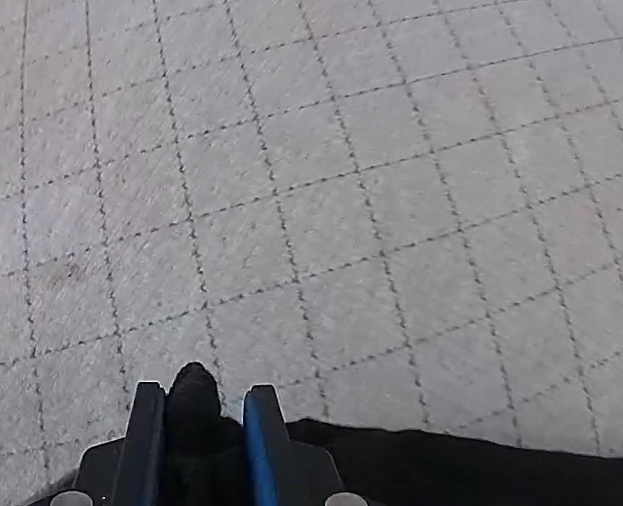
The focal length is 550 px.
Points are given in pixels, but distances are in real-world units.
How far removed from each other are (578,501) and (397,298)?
3.73 inches

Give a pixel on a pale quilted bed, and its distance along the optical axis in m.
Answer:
[207, 87], 0.216 m

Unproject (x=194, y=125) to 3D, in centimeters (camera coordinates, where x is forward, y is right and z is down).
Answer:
(20.9, -4.5, -5.1)

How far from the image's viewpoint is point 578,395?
0.600 feet

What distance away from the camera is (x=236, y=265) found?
19.0 cm

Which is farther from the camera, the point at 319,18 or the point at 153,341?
the point at 319,18

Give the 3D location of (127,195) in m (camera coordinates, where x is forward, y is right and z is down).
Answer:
(0.196, -0.068, -0.022)

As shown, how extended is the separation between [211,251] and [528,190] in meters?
0.128

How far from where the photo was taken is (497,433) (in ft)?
0.581

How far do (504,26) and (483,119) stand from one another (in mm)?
61

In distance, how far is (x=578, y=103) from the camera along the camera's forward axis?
227 millimetres

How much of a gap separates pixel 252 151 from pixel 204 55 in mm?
53

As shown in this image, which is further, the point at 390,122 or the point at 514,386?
the point at 390,122

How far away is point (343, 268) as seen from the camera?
19.3 centimetres

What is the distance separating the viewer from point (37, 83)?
21.2 cm

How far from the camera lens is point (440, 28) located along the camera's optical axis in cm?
23.6

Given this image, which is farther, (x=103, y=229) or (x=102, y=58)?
(x=102, y=58)

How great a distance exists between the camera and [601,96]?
23.0 centimetres
